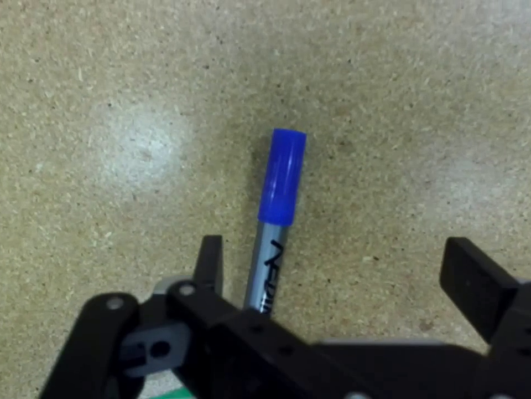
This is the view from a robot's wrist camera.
Operator: Report the longest visible dimension of the cap at (277, 204). Roughly is fine.
Robot: ~2 inches
Operator: Exceeds 0.27 inches in width: the cap at (277, 204)?
Robot: Yes
Operator: Estimate depth: the cap at (277, 204). Roughly is fine.
Robot: ~8 inches
